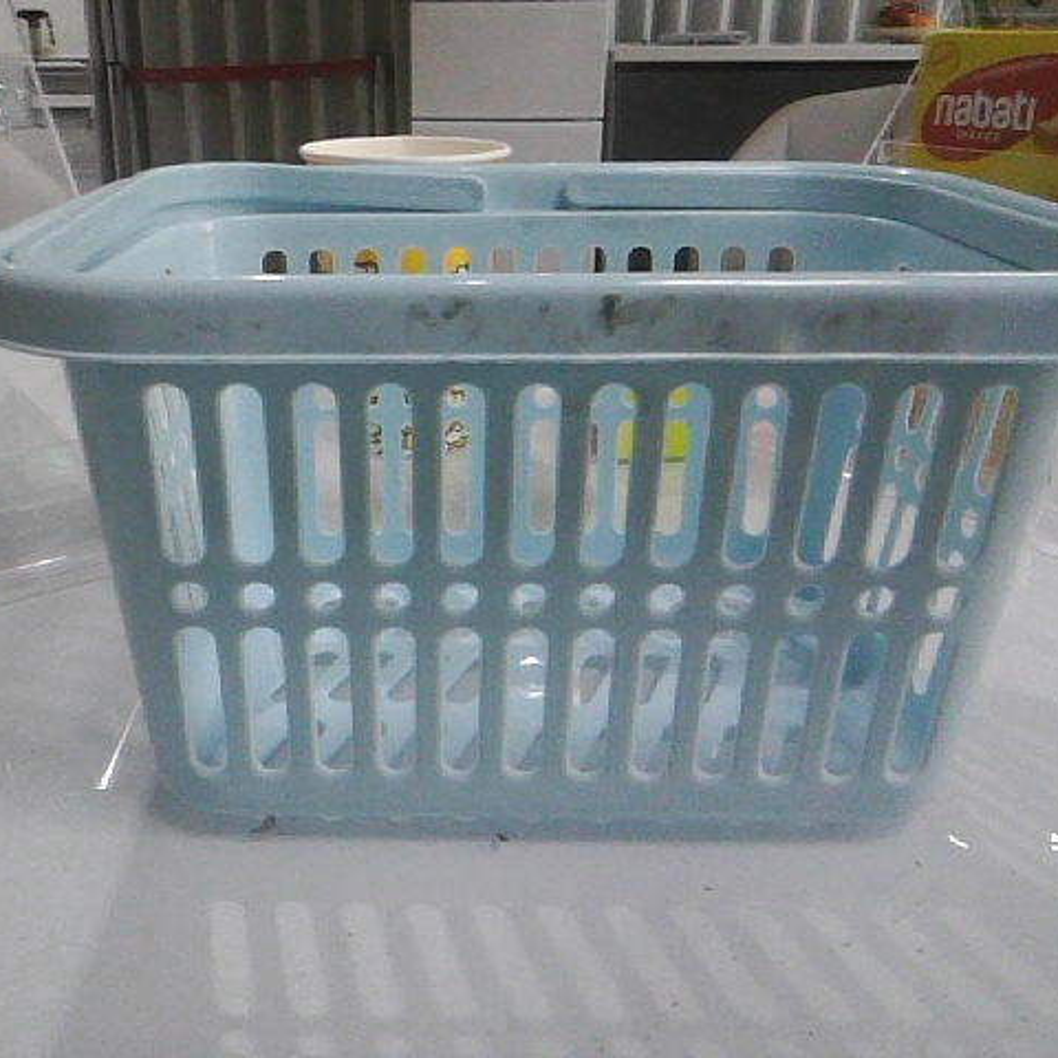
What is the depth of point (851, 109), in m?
1.639
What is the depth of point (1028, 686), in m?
0.423
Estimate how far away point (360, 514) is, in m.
0.292
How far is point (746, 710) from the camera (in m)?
0.319
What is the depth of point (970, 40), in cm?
61.5
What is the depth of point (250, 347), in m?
0.250
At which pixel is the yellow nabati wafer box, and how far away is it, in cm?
(1045, 109), 59.1 cm
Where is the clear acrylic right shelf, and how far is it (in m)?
(900, 126), 0.656 m
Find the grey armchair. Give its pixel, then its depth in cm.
(858, 122), 163.9 cm
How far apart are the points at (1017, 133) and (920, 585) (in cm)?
43.2
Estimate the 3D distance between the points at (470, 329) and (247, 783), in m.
0.165
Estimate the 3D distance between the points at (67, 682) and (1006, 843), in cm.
33.9
